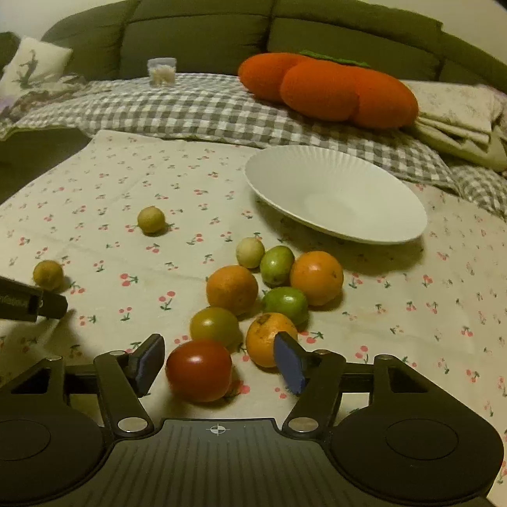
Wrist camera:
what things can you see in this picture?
small round fruits, a tomato, a white plate, cushions, a sofa, a checked cloth and a gripper

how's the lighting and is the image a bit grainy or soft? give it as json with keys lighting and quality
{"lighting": "dim, warm indoor light", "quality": "a bit soft"}

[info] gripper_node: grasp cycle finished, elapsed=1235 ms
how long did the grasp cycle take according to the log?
1235 ms

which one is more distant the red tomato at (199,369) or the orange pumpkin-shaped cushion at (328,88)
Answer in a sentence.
When the red tomato at (199,369) and the orange pumpkin-shaped cushion at (328,88) are compared by camera distance, the farther is the orange pumpkin-shaped cushion.

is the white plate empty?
yes, there's nothing on the plate.

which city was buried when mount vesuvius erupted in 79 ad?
pompeii was buried by the eruption, along with nearby herculaneum.

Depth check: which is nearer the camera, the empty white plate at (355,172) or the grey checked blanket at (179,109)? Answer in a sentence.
Of the empty white plate at (355,172) and the grey checked blanket at (179,109), the one in front from the camera's view is the empty white plate.

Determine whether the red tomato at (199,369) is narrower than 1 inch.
No.

